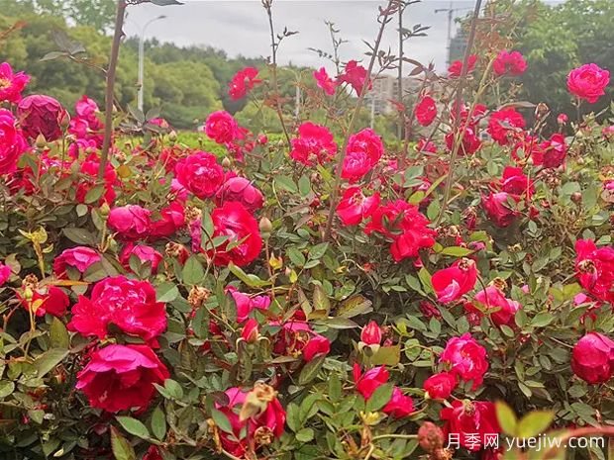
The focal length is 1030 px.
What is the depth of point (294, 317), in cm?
95.0
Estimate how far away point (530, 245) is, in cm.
127.0
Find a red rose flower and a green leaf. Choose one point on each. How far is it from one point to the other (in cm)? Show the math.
Red rose flower: pixel (120, 310), depth ~ 87.7 cm
Green leaf: pixel (247, 277), depth ~ 93.6 cm
Offset in the image plane ~ 10.8 cm
Depth offset = 93.6 - 87.7 = 5.9 cm
Distance = sqrt(offset in the image plane**2 + depth offset**2) = sqrt(10.8**2 + 5.9**2) = 12.3 cm
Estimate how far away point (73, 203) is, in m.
1.12
